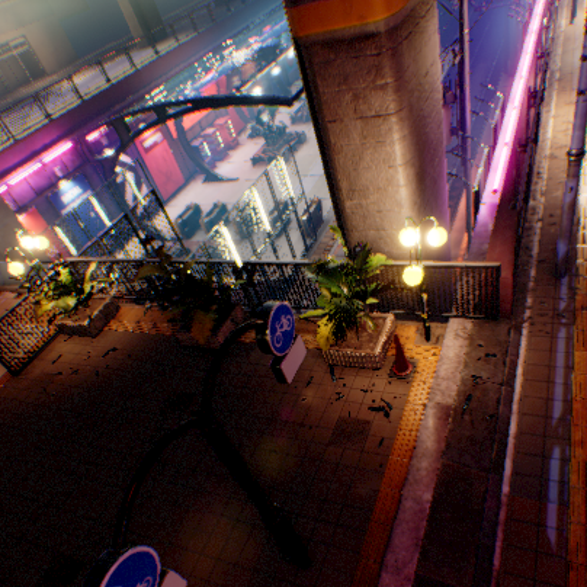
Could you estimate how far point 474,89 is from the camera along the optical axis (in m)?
38.5

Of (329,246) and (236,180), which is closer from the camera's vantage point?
(329,246)

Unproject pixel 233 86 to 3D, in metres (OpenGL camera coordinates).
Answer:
(-4.15, 14.76, -37.30)

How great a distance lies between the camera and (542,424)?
633 cm

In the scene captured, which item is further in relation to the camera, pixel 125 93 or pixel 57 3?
pixel 57 3

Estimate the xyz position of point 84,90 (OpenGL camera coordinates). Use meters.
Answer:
(-14.69, 14.08, -37.43)

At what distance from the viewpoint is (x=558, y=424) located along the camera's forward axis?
20.5 feet

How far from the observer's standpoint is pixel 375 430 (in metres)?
6.90

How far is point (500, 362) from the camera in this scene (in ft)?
24.2

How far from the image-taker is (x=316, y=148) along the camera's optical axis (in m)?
34.2

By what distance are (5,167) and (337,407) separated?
2326 cm

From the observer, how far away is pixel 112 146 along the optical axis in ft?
97.6

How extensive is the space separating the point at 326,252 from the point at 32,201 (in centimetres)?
1488

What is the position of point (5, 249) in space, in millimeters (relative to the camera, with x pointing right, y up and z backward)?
(-11173, 1519, -19748)

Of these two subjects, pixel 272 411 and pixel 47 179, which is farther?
pixel 47 179

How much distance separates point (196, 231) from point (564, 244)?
23.4 metres

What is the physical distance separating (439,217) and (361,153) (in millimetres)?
2980

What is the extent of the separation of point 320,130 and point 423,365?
15.0 feet

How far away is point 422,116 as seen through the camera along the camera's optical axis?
821 cm

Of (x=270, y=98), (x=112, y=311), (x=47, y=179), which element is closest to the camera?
(x=112, y=311)

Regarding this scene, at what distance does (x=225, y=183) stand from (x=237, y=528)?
29614 millimetres

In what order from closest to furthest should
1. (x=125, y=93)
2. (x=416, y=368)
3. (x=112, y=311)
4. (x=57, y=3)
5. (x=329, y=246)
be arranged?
1. (x=416, y=368)
2. (x=112, y=311)
3. (x=329, y=246)
4. (x=125, y=93)
5. (x=57, y=3)

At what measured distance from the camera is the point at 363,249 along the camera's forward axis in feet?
23.1
